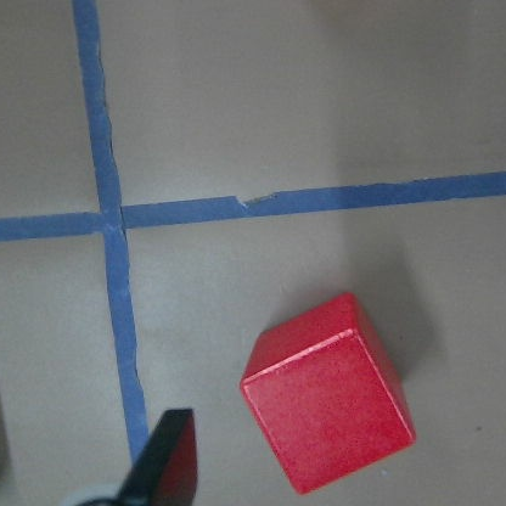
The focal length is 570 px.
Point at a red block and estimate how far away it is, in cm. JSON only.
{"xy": [320, 384], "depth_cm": 20.4}
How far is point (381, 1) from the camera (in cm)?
23.1
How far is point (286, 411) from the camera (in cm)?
20.5
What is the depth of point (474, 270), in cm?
24.5
